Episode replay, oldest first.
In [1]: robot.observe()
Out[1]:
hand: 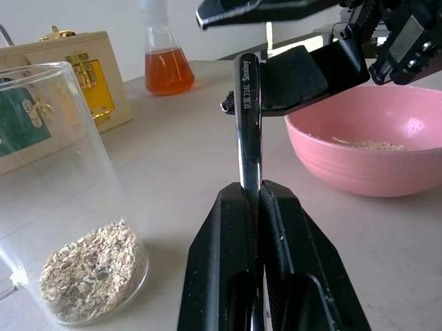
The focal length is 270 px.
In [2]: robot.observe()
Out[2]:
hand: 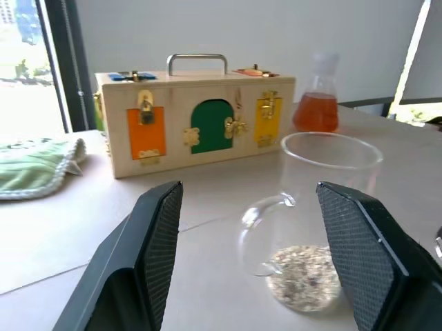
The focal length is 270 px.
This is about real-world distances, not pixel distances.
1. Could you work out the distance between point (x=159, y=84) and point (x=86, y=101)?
0.454 m.
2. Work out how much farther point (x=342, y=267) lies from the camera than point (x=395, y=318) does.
0.021 m.
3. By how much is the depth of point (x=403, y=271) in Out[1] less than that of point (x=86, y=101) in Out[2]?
0.556 m.
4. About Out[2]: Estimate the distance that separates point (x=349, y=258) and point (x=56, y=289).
0.228 m.
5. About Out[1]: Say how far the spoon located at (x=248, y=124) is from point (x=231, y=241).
0.053 m.
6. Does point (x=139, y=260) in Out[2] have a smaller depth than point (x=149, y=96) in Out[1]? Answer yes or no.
Yes.
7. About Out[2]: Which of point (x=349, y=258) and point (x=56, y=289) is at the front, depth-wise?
Point (x=349, y=258).
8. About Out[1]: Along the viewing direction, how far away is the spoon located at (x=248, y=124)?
0.102 m.
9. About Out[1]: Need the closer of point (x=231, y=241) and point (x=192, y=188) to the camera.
Point (x=231, y=241).
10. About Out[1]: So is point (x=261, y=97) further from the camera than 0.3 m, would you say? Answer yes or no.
No.
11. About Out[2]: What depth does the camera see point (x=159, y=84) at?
0.342 m.
